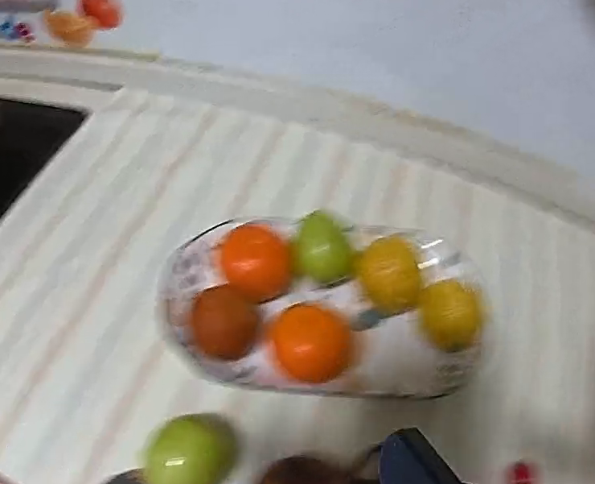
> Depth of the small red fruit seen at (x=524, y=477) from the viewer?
13.2 inches from the camera.
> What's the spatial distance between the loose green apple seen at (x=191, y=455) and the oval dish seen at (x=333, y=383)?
Approximately 4.9 inches.
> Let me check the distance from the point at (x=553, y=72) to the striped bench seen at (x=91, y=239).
That's roughly 19.6 inches.
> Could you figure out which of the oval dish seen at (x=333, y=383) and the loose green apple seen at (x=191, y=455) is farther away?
Probably the oval dish.
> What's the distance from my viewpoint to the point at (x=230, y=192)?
Looks like 19.8 inches.
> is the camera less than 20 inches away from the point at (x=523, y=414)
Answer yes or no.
Yes
